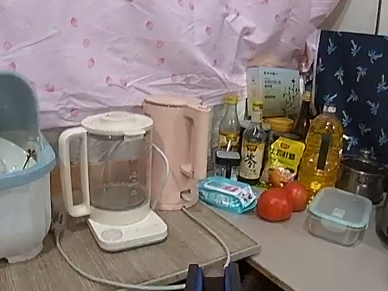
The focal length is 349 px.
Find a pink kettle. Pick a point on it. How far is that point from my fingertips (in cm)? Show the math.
Where the fingertips would meet: at (212, 274), depth: about 13.1 cm
Pink kettle: at (179, 156), depth: about 74.7 cm
Ahead = object depth - fingertip depth = 74.7 - 13.1 = 61.6 cm
Right of the fingertips: about -7.3 cm
Down from the fingertips: about -9.4 cm
Straight-line distance = sqrt(ahead^2 + right^2 + down^2) = sqrt(61.6^2 + (-7.3)^2 + (-9.4)^2) = 62.7 cm
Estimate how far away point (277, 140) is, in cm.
101.7
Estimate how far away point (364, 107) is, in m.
1.089
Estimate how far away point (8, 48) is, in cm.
60.5
